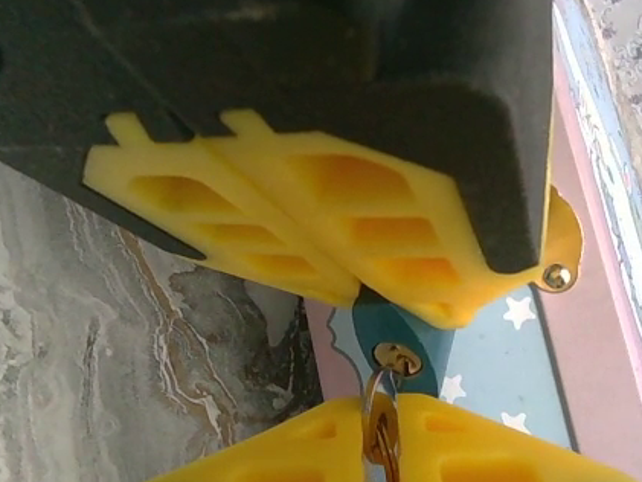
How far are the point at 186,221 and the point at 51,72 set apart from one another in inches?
0.97

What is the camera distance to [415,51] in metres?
0.04

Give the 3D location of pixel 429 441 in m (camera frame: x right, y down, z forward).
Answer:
(0.014, 0.025, 0.076)

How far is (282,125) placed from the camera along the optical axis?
4.7 cm

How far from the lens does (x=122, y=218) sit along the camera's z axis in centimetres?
7.3

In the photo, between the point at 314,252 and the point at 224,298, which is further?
the point at 224,298

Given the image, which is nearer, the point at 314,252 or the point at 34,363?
the point at 314,252

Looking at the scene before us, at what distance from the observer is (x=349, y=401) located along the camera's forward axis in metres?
0.09

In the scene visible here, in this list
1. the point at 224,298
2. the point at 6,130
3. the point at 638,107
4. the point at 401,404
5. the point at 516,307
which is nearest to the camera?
the point at 6,130

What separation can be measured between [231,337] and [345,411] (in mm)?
91

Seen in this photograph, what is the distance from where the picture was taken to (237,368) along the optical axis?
0.565 ft

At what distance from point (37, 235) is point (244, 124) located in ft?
0.38

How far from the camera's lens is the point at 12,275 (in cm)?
14.1

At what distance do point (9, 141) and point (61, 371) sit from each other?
96 millimetres

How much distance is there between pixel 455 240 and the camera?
0.198 feet

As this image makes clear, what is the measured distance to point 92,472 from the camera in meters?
0.14

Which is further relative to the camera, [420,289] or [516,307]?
[516,307]

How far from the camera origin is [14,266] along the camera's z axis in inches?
5.57

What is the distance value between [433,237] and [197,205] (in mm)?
26

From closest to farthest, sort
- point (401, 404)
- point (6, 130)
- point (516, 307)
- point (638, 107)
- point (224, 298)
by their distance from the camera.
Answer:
point (6, 130), point (401, 404), point (516, 307), point (224, 298), point (638, 107)

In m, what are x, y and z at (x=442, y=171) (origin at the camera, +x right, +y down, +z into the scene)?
(0.010, -0.006, 0.048)

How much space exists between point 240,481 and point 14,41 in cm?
5.4

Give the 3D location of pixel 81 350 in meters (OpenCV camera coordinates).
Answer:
(-0.056, 0.025, 0.147)
